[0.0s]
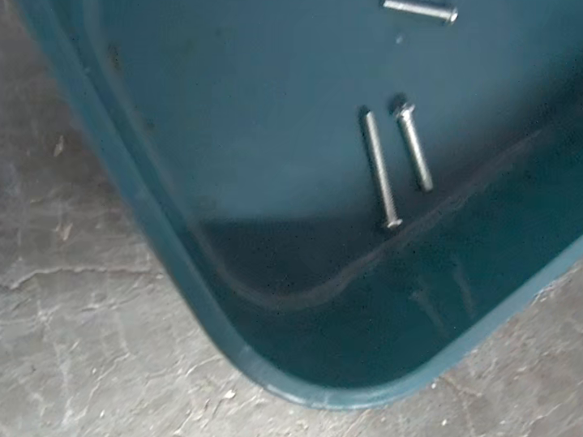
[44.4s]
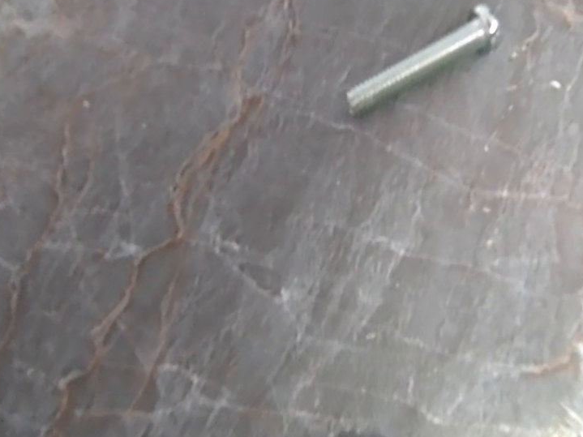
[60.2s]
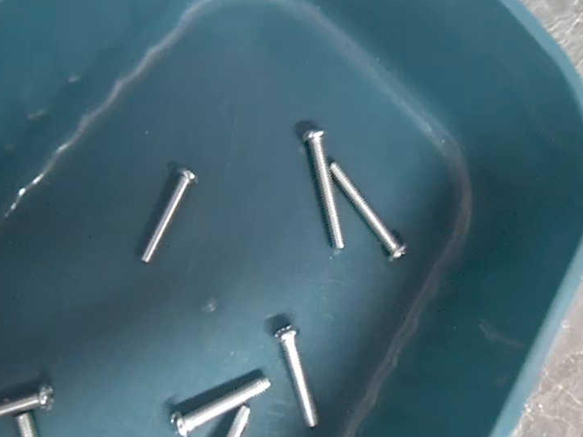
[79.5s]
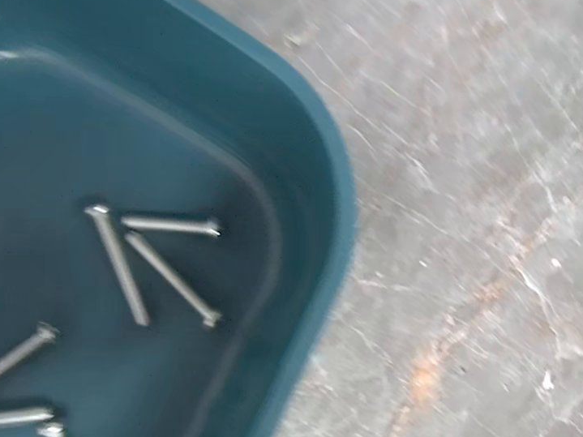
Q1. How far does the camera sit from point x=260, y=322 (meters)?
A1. 0.200

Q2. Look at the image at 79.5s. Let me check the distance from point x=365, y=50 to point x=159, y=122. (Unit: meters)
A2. 0.092

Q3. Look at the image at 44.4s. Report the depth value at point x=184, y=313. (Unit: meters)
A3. 0.106

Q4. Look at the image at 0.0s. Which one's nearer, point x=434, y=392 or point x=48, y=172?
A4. point x=48, y=172

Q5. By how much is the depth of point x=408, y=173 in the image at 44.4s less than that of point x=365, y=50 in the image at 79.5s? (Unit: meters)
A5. 0.127

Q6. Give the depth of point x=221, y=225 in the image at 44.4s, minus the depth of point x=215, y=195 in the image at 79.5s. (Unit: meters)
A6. -0.098

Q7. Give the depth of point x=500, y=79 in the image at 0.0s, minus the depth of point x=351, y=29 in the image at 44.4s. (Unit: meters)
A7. 0.113

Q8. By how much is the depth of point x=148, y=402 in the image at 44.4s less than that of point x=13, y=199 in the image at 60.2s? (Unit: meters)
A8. 0.076

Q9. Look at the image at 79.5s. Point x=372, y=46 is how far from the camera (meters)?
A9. 0.237

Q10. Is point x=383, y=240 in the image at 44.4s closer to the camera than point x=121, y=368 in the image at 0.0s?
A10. Yes.

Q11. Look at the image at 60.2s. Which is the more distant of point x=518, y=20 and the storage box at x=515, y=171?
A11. storage box at x=515, y=171

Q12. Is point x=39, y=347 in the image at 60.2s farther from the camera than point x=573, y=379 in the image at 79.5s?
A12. No.

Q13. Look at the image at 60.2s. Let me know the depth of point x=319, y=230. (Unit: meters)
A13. 0.204

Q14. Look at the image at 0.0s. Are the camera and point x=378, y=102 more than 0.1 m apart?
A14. Yes.

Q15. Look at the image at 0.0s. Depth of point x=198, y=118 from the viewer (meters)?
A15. 0.184

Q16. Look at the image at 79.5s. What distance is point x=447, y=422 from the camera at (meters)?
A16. 0.206

